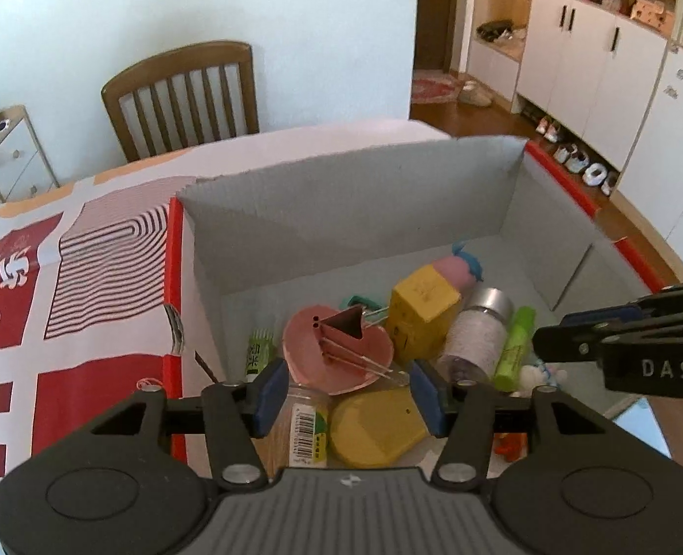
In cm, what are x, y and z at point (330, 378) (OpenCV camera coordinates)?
(-0.7, 6.4, 22.7)

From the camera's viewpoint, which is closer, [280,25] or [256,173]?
[256,173]

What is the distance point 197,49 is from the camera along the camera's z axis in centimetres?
82.4

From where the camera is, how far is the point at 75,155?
0.93m

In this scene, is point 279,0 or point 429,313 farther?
point 279,0

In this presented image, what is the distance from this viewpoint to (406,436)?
206 mm

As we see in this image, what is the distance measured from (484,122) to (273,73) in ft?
5.35

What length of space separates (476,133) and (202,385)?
223.1 centimetres

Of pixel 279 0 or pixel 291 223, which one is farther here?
pixel 279 0

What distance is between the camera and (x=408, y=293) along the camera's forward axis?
0.21 meters

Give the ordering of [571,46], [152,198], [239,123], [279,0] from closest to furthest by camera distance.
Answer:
1. [152,198]
2. [279,0]
3. [239,123]
4. [571,46]

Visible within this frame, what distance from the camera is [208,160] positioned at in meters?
0.44

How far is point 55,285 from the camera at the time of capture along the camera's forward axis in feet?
1.01

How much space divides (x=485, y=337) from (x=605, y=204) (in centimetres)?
190.4

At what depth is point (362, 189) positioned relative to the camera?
264mm

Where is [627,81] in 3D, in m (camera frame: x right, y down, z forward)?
(1.383, -0.956, 1.180)

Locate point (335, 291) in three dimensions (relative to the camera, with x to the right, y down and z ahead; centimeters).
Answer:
(-0.5, 1.1, 29.8)

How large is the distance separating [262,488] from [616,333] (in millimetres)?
141

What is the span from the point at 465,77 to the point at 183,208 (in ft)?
9.53

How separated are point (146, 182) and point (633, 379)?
0.50 m

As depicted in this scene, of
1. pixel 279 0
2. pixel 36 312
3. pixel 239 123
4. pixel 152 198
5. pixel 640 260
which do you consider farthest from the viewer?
pixel 239 123

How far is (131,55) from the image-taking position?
0.79 metres

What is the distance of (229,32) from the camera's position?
0.84m
